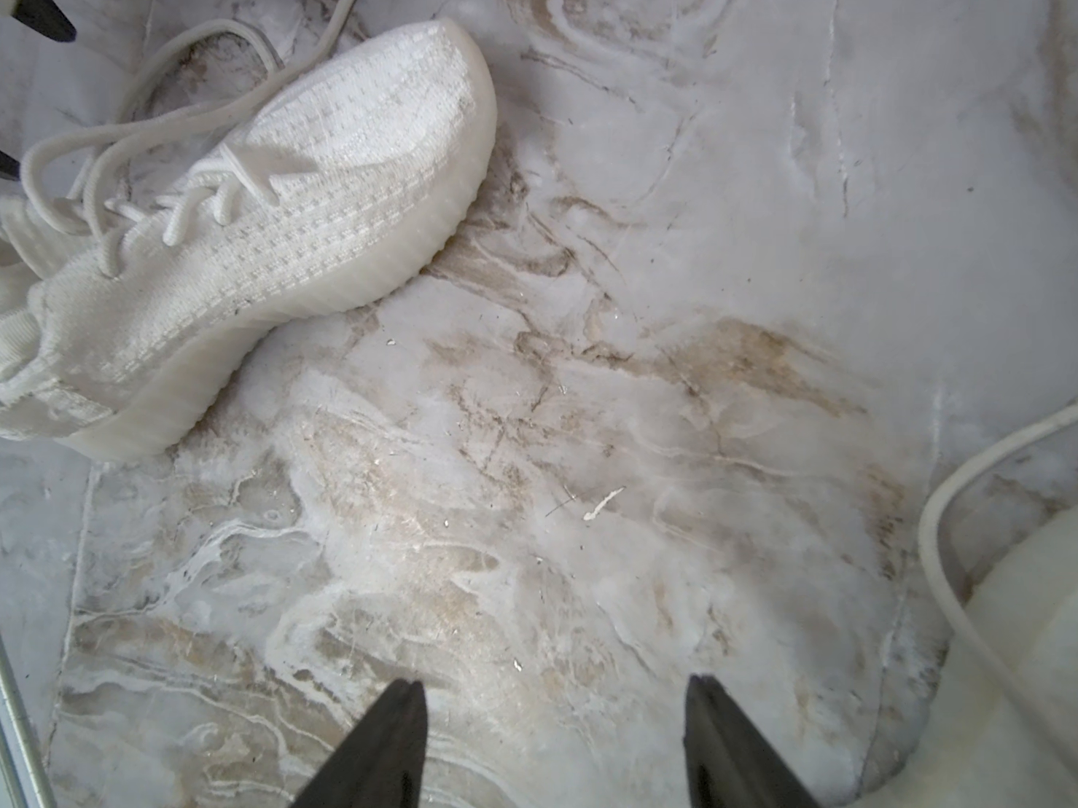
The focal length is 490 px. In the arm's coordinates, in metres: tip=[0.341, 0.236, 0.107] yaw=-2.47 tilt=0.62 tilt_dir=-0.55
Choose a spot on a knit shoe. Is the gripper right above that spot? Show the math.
Knit shoe: at (111, 306)
Going straight down, the gripper lands at: (614, 598)
Gap right in the picture ≈ -0.169 m
Gap up in the picture ≈ 0.095 m
Picture right, in the arm's axes = (cos(yaw), sin(yaw)) = (cos(-2.47), sin(-2.47)) = (-0.783, -0.622)
Picture up, in the arm's axes = (-sin(yaw), cos(yaw)) = (0.622, -0.783)
Move = gap right × picture right + gap up × picture up = -0.169 × (-0.783, -0.622) + 0.095 × (0.622, -0.783) = (0.191, 0.031) m
Target = tip + move = (0.341, 0.236) + (0.191, 0.031) = (0.532, 0.267) m
Length of the move = √(0.191² + 0.031²) = 0.193 m
Lined up (within 0.02 m)? 0.193 ≥ 0.02, so no
